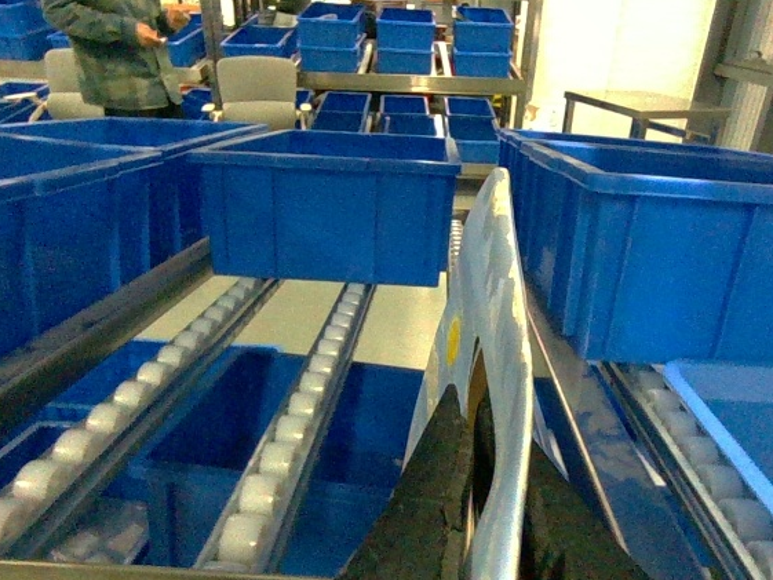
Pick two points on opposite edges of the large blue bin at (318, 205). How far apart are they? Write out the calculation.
Physical size: about 31.9 cm
Opposite edges: (205, 199), (449, 212)
Apparent size = sqrt((449 - 205)^2 + (212 - 199)^2) = 244 px
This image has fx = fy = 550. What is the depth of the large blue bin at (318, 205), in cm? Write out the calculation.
Distance from the camera = focal length * physical size / apparent size = 550 * 31.9 / 244 = 71.9 cm
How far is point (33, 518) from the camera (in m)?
0.344
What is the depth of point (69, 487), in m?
0.371
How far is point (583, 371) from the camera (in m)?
0.485
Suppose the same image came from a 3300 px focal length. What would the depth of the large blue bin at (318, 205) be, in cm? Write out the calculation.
Distance from the camera = focal length * physical size / apparent size = 3300 * 31.9 / 244 = 431.4 cm
